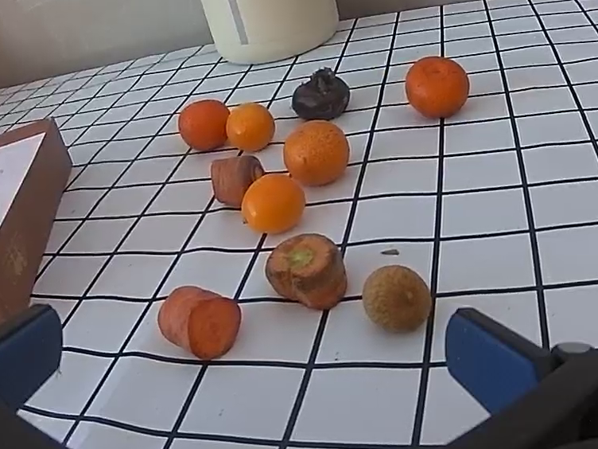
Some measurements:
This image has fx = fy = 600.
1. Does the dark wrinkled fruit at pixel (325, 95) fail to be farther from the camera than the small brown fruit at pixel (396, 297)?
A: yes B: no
B
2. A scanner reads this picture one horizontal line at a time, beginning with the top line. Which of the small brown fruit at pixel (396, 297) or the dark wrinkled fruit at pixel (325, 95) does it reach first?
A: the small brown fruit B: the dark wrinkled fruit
B
